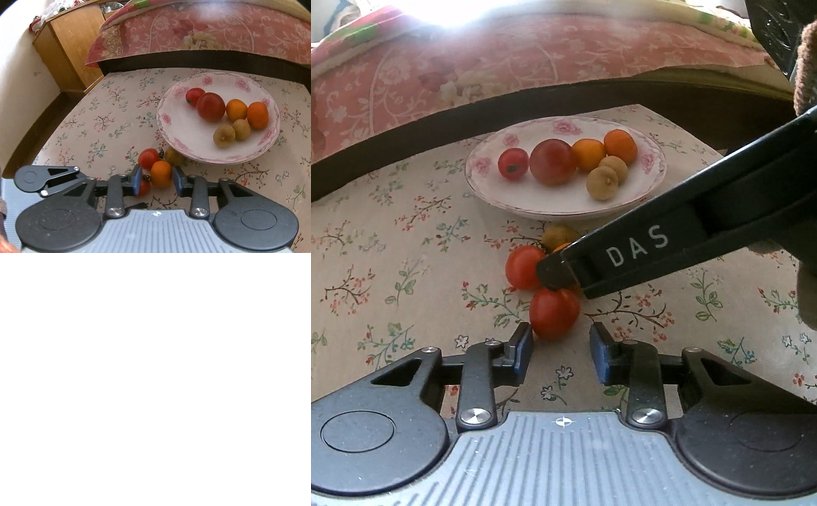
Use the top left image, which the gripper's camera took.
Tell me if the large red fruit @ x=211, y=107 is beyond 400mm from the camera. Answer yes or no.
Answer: no
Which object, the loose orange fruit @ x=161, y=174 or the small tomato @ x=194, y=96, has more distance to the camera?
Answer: The small tomato is deeper.
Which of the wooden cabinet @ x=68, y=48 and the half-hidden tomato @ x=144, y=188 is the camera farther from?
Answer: It would be the wooden cabinet.
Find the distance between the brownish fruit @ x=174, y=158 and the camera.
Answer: About 174mm from the camera.
